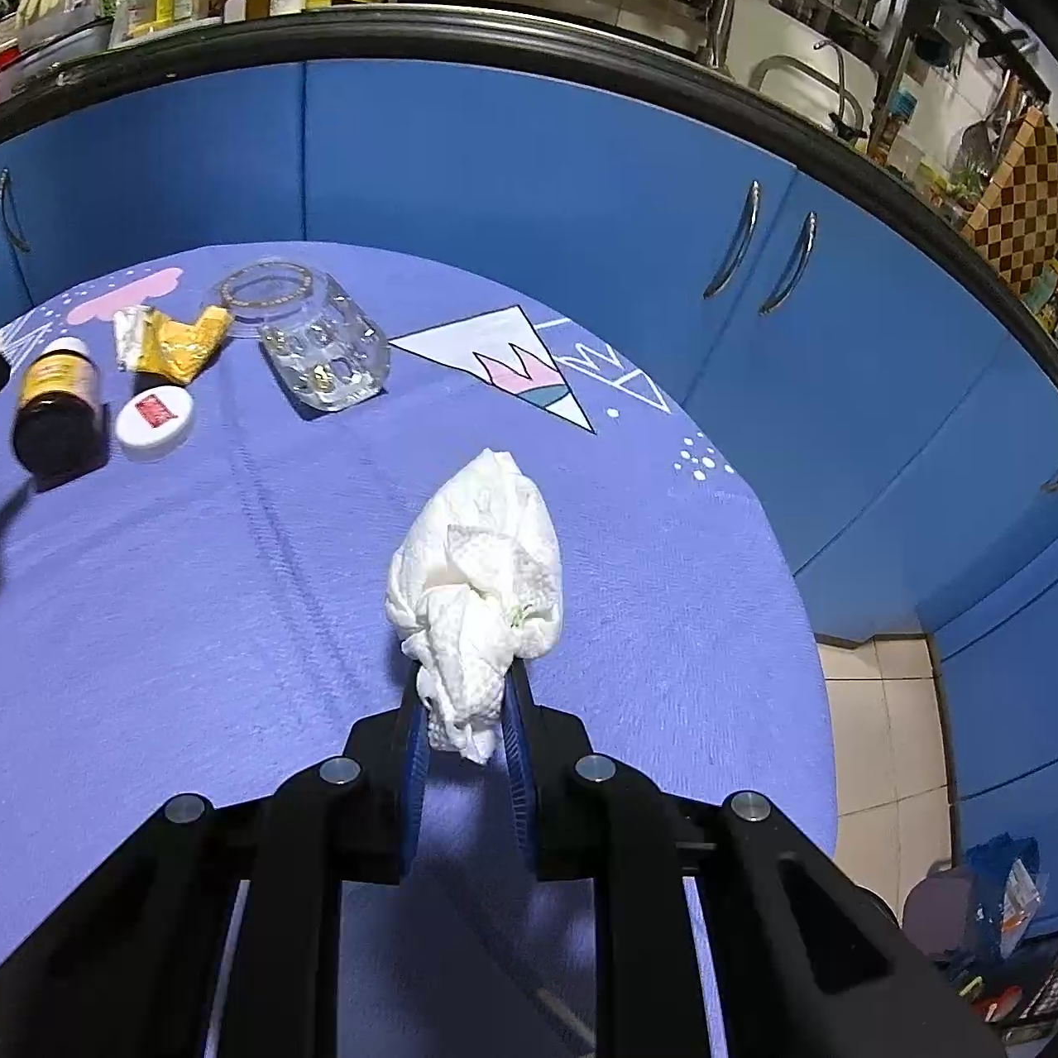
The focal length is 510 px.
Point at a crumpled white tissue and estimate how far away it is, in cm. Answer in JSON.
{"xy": [477, 579], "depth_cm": 11.5}
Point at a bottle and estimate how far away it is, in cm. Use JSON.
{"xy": [55, 405], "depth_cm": 15.2}
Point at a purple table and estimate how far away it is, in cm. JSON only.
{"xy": [136, 645], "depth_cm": 14.9}
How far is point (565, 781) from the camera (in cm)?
7.7
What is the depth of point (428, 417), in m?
0.23
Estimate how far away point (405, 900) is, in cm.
12.2
